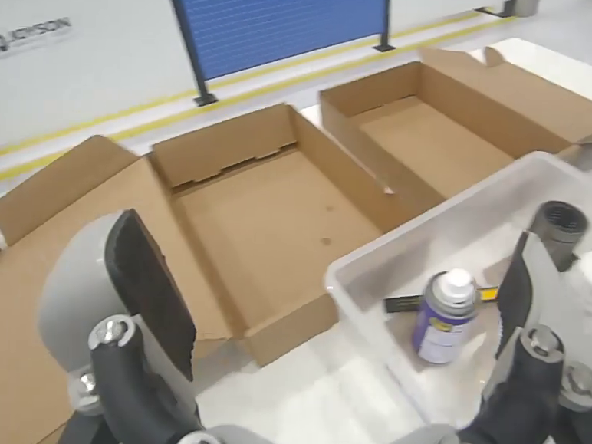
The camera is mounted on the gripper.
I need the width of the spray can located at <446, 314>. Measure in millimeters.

Around 42 millimeters.

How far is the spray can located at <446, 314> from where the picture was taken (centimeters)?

Around 27.6 centimeters.

